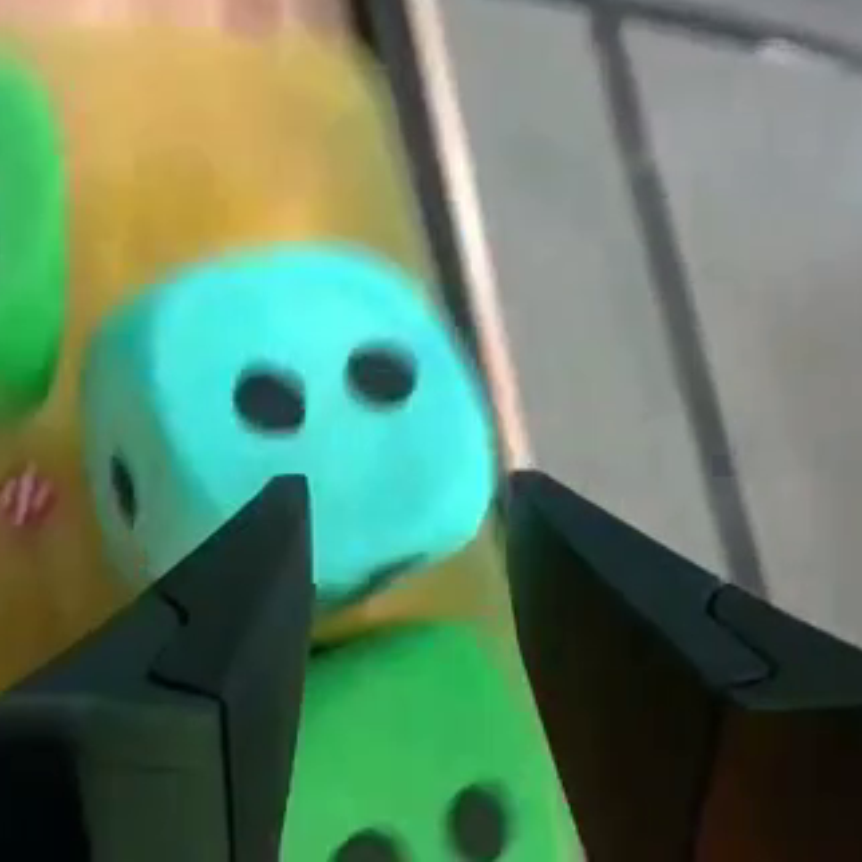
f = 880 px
In the gripper's frame, the yellow tray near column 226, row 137 sits relative to its pointing line, up or down, at 1.1 in up.
The horizontal offset in the image from the tool tip to the small blue die is 1.0 in to the left.
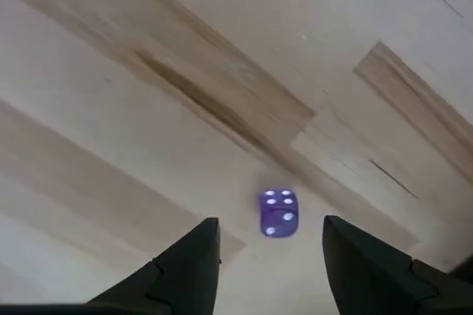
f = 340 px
In the gripper's frame, the small purple die sits relative to its pointing line, up or down, at 0.2 in up.
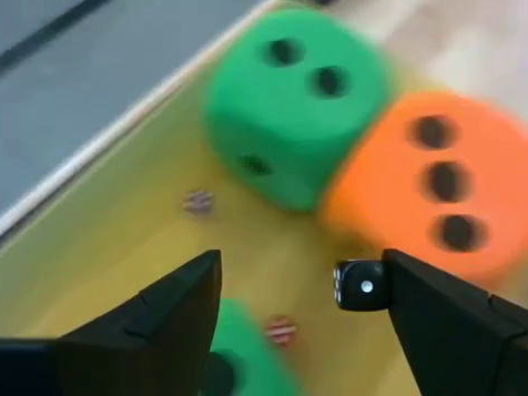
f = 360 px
In the gripper's frame, the orange die near column 447, row 190 sits relative to its pointing line, up or down, at 0.3 in up.
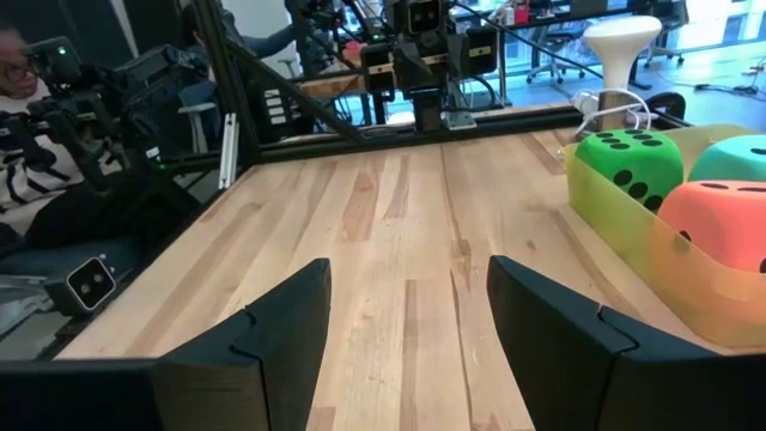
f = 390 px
In the gripper's frame, the yellow tray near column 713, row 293 sits relative to its pointing line, up or down, at 3.0 in down.
